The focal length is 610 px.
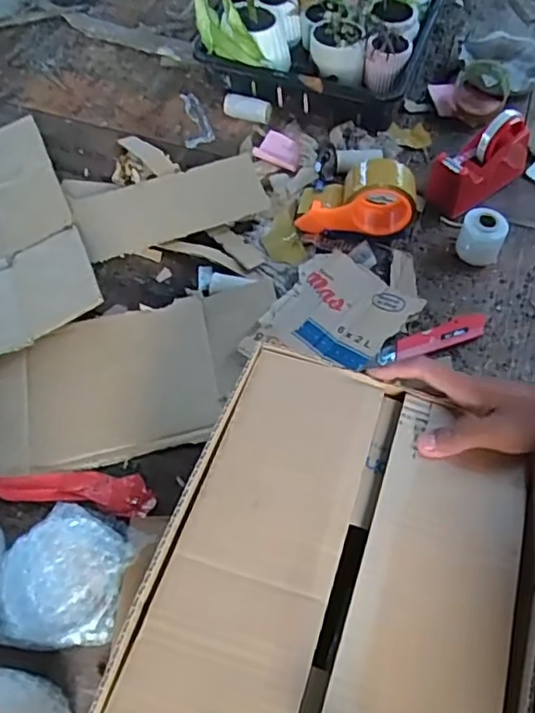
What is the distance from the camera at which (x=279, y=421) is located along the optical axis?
50.0 cm

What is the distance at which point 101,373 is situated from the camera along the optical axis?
0.73 metres

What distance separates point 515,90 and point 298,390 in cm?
73.2

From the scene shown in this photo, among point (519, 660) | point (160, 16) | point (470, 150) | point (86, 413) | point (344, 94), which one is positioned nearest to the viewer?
point (519, 660)

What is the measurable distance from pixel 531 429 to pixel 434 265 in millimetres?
403

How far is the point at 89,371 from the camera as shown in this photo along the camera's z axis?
737 mm

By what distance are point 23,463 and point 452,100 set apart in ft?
2.61

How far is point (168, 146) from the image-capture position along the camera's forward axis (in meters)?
0.94

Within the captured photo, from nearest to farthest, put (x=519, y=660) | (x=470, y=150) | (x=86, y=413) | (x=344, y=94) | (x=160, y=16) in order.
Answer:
(x=519, y=660) < (x=86, y=413) < (x=470, y=150) < (x=344, y=94) < (x=160, y=16)

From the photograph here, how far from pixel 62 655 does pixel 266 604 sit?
0.26 m

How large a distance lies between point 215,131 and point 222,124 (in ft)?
0.06

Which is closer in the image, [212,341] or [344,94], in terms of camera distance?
[212,341]

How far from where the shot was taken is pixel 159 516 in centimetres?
64.8

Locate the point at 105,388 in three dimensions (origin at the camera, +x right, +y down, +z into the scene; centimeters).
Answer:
(-18.1, 3.5, 72.6)

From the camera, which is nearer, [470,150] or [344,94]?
[470,150]

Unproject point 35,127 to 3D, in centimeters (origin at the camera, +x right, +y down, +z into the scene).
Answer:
(-33.7, -34.0, 92.6)

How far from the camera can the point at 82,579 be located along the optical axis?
1.980ft

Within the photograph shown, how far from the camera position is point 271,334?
71.1 cm

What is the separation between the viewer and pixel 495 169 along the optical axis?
2.716ft

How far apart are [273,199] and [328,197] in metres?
0.08

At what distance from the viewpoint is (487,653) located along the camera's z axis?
0.41m

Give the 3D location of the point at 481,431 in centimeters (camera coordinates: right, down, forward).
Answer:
(16.4, 5.7, 45.8)

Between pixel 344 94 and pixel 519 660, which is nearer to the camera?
pixel 519 660
